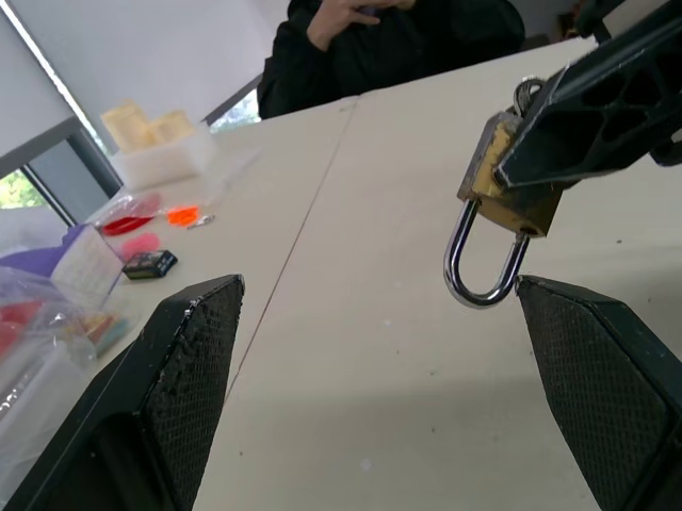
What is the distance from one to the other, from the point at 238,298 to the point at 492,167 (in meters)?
0.068

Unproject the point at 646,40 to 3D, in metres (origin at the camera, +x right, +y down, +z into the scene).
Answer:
(0.067, -0.047, 0.091)

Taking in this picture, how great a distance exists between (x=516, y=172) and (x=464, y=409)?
0.138 meters

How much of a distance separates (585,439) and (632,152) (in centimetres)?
6.5

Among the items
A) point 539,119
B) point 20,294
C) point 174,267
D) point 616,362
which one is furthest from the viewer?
point 174,267

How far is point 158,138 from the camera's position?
563mm

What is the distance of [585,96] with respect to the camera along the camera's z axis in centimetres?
9.1

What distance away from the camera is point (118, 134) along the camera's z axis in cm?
56.9

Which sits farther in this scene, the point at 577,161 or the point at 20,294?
the point at 20,294

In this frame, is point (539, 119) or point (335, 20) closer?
point (539, 119)

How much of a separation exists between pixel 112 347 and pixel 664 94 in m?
0.335

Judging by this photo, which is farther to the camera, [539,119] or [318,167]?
[318,167]

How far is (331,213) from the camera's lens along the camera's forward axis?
1.275ft

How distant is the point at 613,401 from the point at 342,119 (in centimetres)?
56.7

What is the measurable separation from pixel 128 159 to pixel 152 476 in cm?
59.9

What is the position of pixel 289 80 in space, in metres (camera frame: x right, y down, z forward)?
(-0.105, -0.357, 0.849)

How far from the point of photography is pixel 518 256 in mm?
116

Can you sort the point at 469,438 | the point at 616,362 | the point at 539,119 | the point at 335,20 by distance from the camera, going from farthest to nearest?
the point at 335,20 > the point at 469,438 > the point at 539,119 > the point at 616,362

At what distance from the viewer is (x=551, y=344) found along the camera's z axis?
0.086 meters

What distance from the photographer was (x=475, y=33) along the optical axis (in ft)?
2.576

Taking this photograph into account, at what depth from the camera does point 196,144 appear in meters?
0.575

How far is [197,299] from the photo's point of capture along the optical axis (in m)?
0.076

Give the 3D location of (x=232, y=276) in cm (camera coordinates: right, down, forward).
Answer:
(-2.5, 0.5, 9.7)
